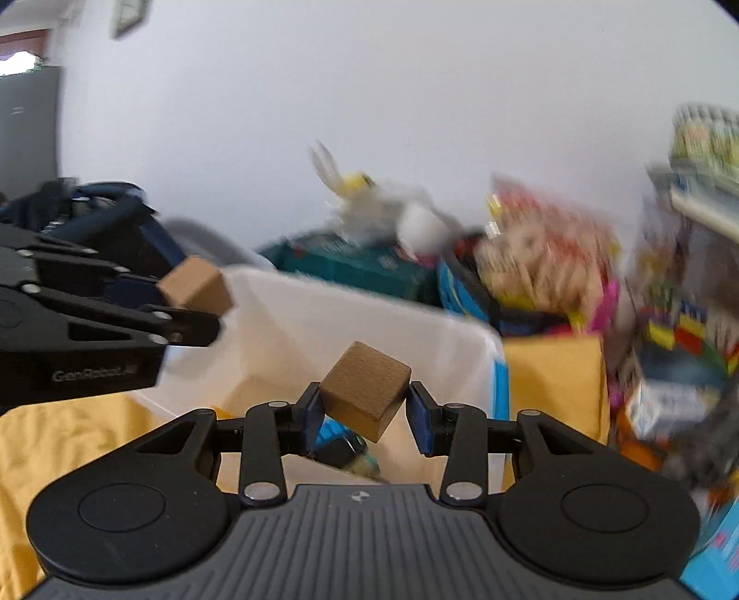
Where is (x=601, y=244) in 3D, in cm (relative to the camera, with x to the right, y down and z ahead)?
(35.7, -10.1, 42.8)

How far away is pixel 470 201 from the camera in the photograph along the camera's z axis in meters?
0.599

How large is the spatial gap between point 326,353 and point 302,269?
0.281 m

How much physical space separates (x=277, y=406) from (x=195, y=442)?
32 millimetres

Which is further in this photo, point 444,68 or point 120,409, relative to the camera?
point 444,68

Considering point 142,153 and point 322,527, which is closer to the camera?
point 322,527

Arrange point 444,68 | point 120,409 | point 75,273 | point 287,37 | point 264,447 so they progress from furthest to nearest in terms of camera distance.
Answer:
1. point 287,37
2. point 444,68
3. point 120,409
4. point 75,273
5. point 264,447

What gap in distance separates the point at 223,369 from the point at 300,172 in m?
0.545

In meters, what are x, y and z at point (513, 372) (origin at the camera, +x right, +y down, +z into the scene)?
(0.164, 0.068, 0.357)

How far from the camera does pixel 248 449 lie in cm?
7.1

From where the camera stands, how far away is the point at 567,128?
1.494 ft

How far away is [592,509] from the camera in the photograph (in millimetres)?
45

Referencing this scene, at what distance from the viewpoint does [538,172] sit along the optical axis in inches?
20.35

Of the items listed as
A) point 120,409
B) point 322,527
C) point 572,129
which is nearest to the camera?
point 322,527

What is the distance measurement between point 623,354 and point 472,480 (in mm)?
597

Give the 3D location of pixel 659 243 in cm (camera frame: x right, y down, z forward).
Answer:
(38.9, -9.1, 32.8)

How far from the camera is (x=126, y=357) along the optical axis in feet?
0.329

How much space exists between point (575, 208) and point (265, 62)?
739mm

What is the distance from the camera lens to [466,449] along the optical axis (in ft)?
0.241

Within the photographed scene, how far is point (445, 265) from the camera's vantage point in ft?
1.635

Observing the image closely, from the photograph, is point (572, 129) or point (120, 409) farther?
point (572, 129)

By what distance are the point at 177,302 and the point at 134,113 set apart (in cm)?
119.3

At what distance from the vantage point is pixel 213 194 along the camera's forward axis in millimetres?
876
